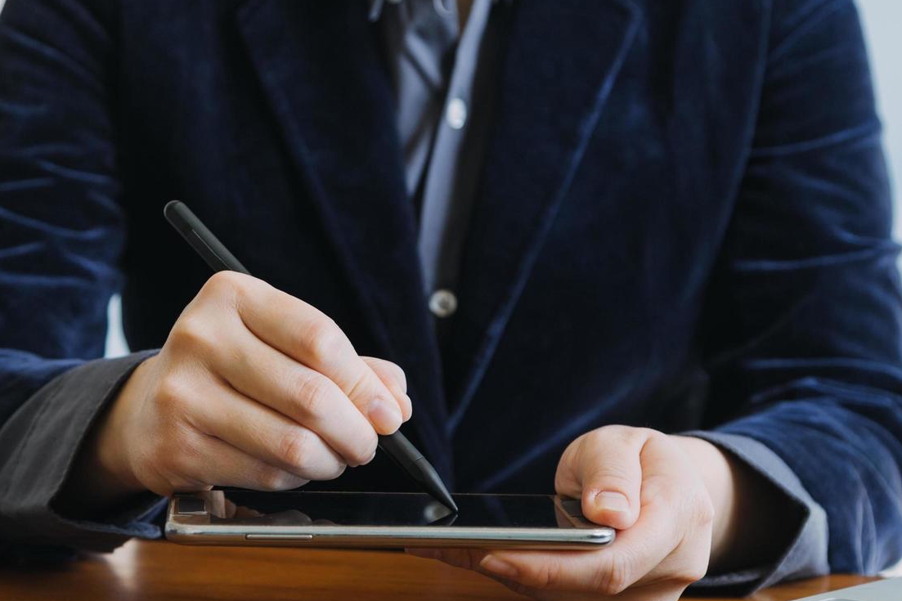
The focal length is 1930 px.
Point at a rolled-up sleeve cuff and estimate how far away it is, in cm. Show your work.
Location: (50, 463)
Endpoints: (26, 543), (96, 361)
Size in pixels = sqrt((96 - 26)**2 + (543 - 361)**2) = 195 px
Physical size ~ 9.8 cm
Depth = focal length * physical size / size in pixels = 1930 * 9.8 / 195 = 97.0 cm
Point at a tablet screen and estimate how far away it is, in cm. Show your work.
Location: (388, 510)
Endpoints: (214, 510), (570, 524)
Size in pixels = sqrt((570 - 214)**2 + (524 - 510)**2) = 356 px
Physical size ~ 15.6 cm
Depth = focal length * physical size / size in pixels = 1930 * 15.6 / 356 = 84.6 cm
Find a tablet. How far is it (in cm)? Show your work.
Location: (383, 520)
Endpoints: (170, 516), (614, 533)
Size in pixels = sqrt((614 - 170)**2 + (533 - 516)**2) = 444 px
Physical size ~ 18.6 cm
Depth = focal length * physical size / size in pixels = 1930 * 18.6 / 444 = 80.9 cm
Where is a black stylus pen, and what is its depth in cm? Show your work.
Location: (232, 264)
Endpoints: (167, 204), (458, 509)
Size in pixels = sqrt((458 - 167)**2 + (509 - 204)**2) = 422 px
Physical size ~ 19.9 cm
Depth = focal length * physical size / size in pixels = 1930 * 19.9 / 422 = 91.0 cm
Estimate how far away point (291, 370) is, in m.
0.831
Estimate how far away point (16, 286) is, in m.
1.166
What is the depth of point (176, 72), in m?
1.246
